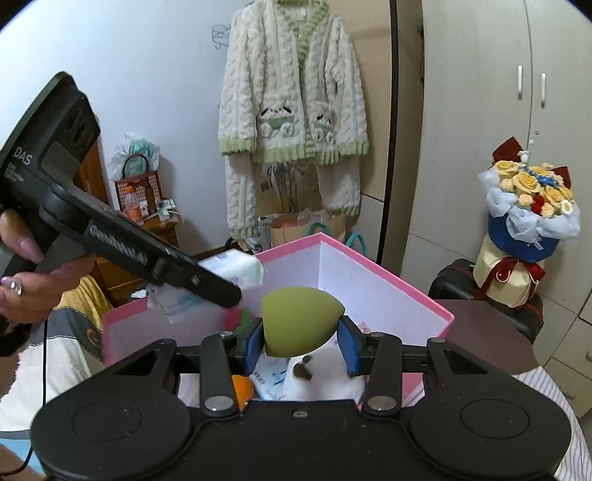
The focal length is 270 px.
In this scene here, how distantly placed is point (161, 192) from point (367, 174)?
3.244 ft

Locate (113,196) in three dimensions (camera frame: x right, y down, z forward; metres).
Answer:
(-0.944, -0.333, 1.148)

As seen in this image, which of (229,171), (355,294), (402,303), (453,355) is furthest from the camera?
(229,171)

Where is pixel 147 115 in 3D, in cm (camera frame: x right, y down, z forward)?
(-74.8, -72.1, 106.6)

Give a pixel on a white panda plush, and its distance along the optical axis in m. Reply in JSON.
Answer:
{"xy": [322, 381], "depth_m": 0.206}

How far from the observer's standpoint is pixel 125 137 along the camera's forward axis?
1.050 metres

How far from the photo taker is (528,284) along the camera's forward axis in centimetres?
49.0

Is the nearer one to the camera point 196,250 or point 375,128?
point 375,128

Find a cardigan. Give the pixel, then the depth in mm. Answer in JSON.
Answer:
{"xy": [292, 110], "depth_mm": 815}

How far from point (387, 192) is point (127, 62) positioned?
1317 mm

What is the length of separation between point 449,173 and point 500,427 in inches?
34.66

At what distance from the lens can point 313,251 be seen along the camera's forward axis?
0.370 metres

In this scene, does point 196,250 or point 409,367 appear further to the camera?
point 196,250

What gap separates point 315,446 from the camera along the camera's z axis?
45mm

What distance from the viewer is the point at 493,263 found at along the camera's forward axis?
55.0 centimetres

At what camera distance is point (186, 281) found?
0.471ft

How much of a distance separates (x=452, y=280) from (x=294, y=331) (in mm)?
702

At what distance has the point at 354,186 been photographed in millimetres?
1152

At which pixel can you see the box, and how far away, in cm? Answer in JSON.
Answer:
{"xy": [387, 281], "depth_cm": 29.0}

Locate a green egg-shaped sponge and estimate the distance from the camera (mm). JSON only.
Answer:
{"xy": [299, 320], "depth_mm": 132}

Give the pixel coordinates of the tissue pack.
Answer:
[234, 273]

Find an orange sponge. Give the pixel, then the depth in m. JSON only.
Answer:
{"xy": [242, 393], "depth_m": 0.251}

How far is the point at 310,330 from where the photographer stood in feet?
0.434
